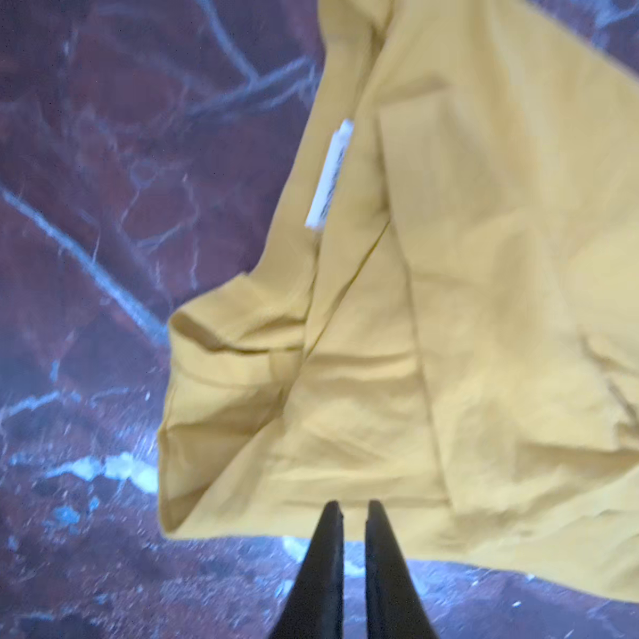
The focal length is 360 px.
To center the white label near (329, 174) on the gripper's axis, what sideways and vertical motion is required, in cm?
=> 0.8 cm left, then 7.0 cm up
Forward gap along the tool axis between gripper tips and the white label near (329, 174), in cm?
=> 10.9 cm
